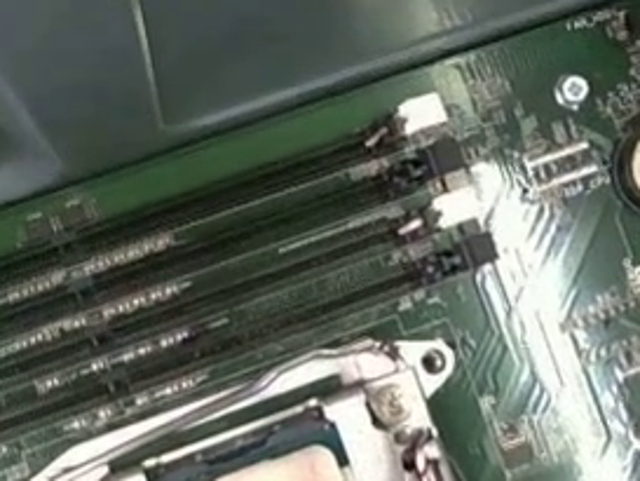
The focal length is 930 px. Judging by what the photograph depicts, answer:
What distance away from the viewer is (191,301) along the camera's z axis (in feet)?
0.65

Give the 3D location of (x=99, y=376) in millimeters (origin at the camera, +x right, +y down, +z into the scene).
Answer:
(-46, 29, 193)

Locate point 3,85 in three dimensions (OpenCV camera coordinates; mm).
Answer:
(-48, -23, 143)

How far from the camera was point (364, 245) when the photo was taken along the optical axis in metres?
0.20

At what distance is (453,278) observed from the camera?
0.21 m

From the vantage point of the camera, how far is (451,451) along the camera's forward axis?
202 mm

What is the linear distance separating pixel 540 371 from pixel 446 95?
65mm

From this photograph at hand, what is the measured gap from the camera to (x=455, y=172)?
0.19 metres

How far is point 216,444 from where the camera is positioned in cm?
19.1

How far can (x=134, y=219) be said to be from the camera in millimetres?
199

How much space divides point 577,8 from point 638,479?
0.11 meters

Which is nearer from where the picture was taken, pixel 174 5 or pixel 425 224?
pixel 174 5

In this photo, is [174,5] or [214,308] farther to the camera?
[214,308]

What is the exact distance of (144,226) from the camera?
0.20 m

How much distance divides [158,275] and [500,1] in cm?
9.1

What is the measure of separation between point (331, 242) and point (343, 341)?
2.1 centimetres

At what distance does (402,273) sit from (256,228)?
0.108 feet

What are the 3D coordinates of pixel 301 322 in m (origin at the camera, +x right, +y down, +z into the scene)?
(-0.004, 0.018, 0.200)

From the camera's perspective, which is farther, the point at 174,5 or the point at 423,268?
the point at 423,268

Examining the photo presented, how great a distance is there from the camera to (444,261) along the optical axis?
0.639 ft
